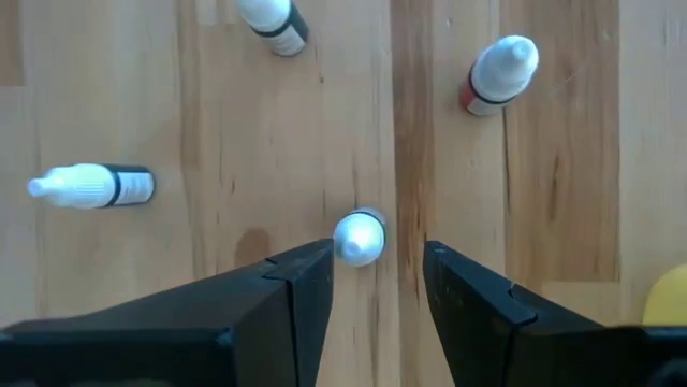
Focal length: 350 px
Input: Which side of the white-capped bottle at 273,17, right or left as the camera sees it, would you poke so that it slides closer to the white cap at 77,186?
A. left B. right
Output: B
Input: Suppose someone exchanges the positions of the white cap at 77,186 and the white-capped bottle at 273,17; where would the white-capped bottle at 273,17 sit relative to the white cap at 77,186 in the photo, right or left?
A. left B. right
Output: A
